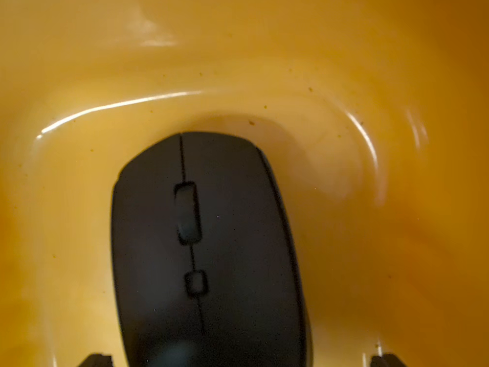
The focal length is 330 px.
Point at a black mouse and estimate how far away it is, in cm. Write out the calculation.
Pixel: (206, 274)
Opposite edges: (117, 307), (298, 273)
Span in the image = √((298 − 117)² + (307 − 273)²) = 184 px
Physical span ≈ 5.4 cm
Depth = focal length × physical span / span in the image = 330 × 5.4 / 184 = 9.7 cm
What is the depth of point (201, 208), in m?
0.093
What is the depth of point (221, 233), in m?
0.092
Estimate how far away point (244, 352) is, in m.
0.089
